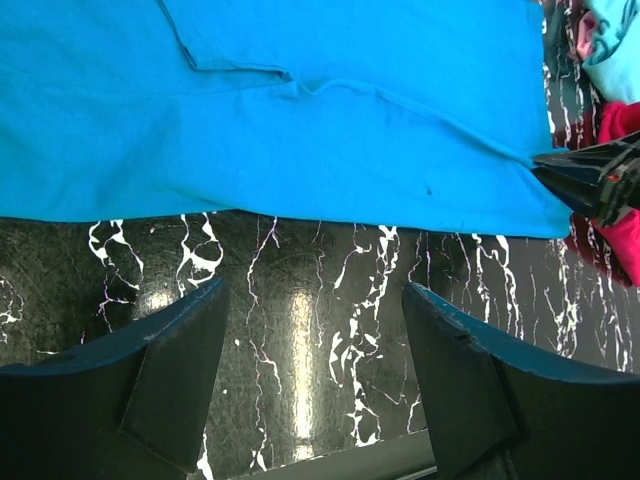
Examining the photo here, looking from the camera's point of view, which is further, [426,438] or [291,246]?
[426,438]

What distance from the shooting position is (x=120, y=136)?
0.215 meters

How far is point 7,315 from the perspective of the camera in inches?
7.23

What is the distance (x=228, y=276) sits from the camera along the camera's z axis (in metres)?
0.247

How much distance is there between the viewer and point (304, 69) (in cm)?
29.7

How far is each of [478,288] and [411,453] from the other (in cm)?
16.9

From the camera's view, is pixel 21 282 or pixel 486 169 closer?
pixel 21 282

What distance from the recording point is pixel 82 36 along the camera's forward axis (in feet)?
0.686

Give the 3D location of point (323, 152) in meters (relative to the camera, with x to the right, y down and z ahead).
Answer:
(0.001, -0.068, 0.293)

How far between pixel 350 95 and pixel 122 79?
0.173 m

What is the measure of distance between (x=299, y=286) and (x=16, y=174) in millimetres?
171

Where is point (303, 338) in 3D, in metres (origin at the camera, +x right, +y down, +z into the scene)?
(-0.013, 0.066, 0.271)

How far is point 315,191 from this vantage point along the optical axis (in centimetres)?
28.5

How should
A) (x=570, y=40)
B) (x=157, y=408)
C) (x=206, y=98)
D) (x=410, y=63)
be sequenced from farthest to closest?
(x=570, y=40) > (x=410, y=63) > (x=206, y=98) > (x=157, y=408)

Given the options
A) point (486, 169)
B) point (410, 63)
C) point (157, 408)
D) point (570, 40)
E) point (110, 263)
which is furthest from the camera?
point (570, 40)

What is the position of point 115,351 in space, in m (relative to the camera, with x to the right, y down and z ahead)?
(-0.042, 0.022, 0.079)

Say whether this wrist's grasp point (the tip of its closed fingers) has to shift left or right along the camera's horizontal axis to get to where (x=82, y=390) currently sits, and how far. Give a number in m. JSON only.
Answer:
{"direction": "left", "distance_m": 0.035}

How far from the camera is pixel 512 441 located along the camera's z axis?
0.066 metres

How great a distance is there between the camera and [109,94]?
214 millimetres

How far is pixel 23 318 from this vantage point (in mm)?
187

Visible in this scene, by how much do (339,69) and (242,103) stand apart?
0.330 ft

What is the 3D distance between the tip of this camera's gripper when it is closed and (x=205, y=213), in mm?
124

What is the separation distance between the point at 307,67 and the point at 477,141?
21.4cm

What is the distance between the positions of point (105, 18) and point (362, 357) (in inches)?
10.82

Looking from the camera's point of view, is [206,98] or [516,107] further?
[516,107]

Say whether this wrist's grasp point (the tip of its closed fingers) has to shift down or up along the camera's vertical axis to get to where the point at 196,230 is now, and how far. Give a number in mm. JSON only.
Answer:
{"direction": "up", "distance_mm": 27}

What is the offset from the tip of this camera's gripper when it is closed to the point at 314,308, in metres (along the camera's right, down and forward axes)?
(-0.003, 0.027, 0.130)
